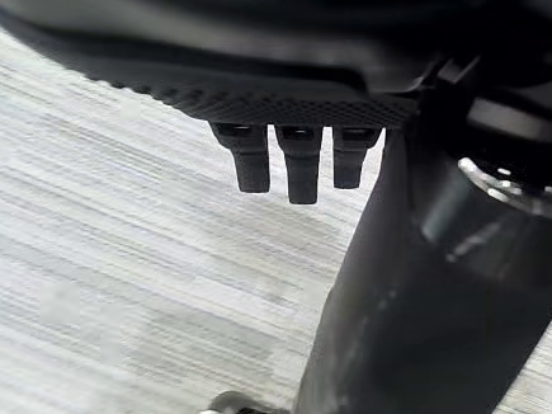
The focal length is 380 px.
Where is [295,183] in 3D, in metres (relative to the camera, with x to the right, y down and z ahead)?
(0.010, -0.012, 0.195)

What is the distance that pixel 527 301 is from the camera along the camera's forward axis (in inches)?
2.35

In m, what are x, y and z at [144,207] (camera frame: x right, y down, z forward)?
(-0.196, 0.000, 0.628)

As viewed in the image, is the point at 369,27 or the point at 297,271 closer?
the point at 369,27

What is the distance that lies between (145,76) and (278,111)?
27 mm

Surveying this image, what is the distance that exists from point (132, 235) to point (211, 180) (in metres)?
0.139

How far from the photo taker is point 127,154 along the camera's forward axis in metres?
0.645

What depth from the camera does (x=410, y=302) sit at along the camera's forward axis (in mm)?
69

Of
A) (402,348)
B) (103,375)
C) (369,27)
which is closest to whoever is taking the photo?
(369,27)

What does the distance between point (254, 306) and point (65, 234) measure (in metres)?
0.293

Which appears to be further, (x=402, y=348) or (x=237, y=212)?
(x=237, y=212)

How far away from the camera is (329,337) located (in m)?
0.093

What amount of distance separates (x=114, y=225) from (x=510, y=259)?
2.067 ft

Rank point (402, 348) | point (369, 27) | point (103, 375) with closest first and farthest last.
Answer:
1. point (369, 27)
2. point (402, 348)
3. point (103, 375)

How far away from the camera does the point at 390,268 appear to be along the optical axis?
0.233ft

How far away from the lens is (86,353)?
59.0cm

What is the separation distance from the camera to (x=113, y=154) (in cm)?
64.5

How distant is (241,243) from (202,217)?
72 millimetres

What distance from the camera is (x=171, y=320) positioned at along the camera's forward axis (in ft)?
1.954

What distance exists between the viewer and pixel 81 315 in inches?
23.63

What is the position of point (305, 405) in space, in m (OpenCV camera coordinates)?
(0.008, 0.054, 0.107)

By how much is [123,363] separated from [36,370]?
0.365 ft

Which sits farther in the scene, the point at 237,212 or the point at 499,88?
the point at 237,212
